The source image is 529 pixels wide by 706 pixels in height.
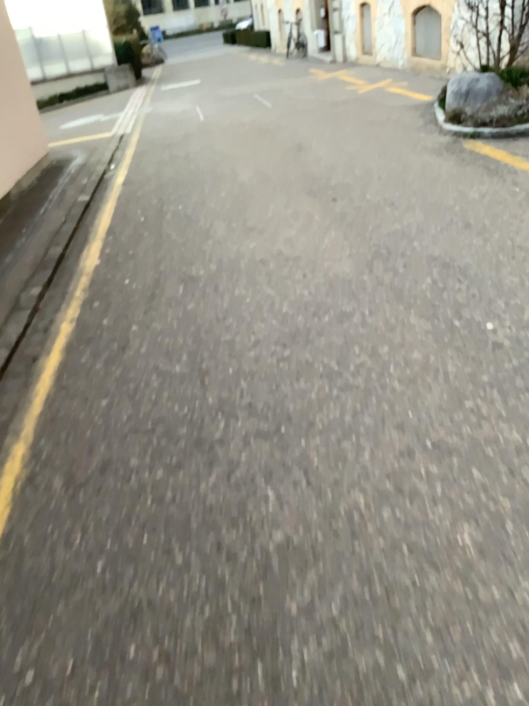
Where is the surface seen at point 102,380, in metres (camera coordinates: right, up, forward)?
(-0.71, -0.16, 2.62)

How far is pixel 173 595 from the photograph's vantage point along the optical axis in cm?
156

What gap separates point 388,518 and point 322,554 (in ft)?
0.72

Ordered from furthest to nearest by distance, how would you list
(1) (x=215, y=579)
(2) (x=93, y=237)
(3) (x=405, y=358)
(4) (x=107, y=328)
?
1. (2) (x=93, y=237)
2. (4) (x=107, y=328)
3. (3) (x=405, y=358)
4. (1) (x=215, y=579)

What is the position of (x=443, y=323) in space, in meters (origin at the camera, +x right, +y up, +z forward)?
(0.79, 0.10, 2.59)

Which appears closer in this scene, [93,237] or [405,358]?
[405,358]

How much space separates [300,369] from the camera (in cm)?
243

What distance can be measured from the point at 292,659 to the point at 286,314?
1.77 meters

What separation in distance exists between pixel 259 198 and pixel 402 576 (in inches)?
146

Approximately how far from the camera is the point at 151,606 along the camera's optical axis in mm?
1540

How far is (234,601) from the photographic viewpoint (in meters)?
1.51

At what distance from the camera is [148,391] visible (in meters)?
2.47

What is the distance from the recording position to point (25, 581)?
1676mm

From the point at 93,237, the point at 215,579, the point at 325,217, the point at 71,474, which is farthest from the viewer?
the point at 93,237

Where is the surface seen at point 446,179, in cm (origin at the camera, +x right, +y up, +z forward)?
(136, 123, 440)

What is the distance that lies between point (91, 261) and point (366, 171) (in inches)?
93.1

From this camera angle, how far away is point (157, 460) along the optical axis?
207 centimetres

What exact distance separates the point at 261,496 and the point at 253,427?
0.36m

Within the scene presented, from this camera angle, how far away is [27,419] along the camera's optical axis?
2.47m

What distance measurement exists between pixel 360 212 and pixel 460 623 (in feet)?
10.3

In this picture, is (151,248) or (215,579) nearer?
(215,579)

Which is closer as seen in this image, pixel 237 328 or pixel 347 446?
pixel 347 446

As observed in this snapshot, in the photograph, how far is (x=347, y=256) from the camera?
343 cm
